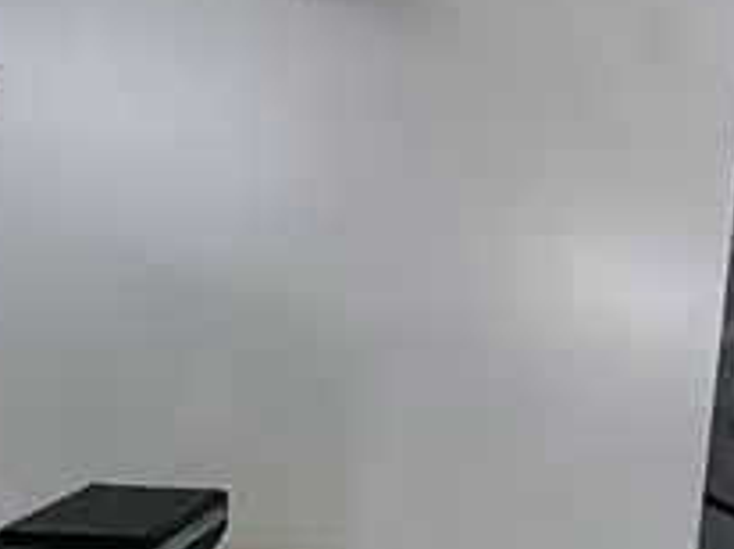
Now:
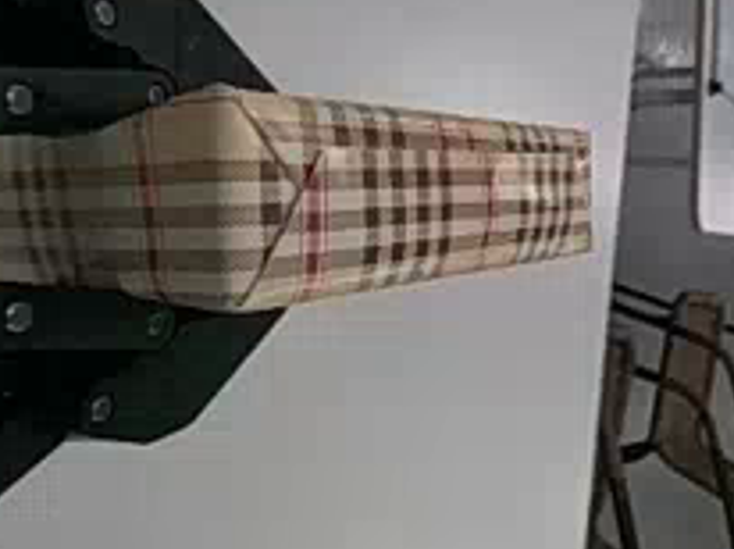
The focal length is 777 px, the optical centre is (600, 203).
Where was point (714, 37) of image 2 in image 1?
out of view
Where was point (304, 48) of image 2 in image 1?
[294, 538]
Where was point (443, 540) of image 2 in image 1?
out of view
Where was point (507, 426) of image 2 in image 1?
out of view
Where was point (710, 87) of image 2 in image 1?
out of view
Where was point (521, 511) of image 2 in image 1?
out of view
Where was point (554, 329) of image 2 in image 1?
out of view
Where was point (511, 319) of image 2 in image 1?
out of view
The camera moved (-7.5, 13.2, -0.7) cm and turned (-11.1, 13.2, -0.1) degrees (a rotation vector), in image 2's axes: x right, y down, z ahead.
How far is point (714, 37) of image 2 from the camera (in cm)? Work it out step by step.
In image 1: out of view, so can't triangulate
Depth by eye ≈ 111.0 cm
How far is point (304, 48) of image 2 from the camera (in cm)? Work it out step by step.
In image 1: (294, 538)
Lens distortion: small
Without the rotation = (294, 538) rotated by (11.1, -13.2, 0.1) degrees = (91, 400)
Disparity in y = 400 − 48 = 352 px
Pixels from centre = 400 − 203 = 197 px
Depth = (focal length × move down − pixels from centre × move ahead) / disparity = (777 × 13.2 − 197 × (-0.7)) / 352 = (10256.4 − (-137.9)) / 352 = 10394.3 / 352 = 29.5 cm
